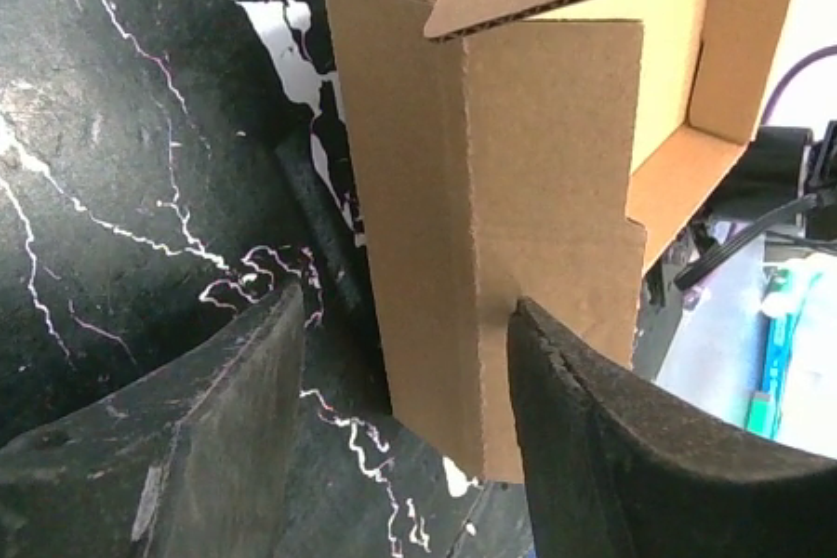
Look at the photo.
### Which way, and how far, should the hand shift sideways to be centered on the box at column 555, row 47 (cm)? Leave out the unit. Positive means left.
-2.6

### how far ahead along the gripper direction is the box at column 555, row 47
Measure in cm. Leave out the unit.
2.0

